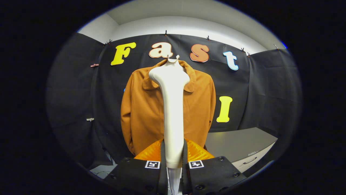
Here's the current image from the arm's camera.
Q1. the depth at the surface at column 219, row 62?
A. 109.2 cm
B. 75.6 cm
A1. B. 75.6 cm

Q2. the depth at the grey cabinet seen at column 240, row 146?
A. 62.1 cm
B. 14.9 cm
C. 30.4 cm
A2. C. 30.4 cm

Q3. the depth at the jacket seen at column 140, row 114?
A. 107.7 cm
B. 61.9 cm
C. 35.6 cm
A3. C. 35.6 cm

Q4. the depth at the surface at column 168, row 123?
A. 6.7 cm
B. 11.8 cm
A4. B. 11.8 cm

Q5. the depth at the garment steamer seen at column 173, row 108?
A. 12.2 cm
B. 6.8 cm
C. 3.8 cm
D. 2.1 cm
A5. A. 12.2 cm

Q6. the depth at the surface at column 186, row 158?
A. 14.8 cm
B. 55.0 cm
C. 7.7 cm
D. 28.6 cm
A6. C. 7.7 cm

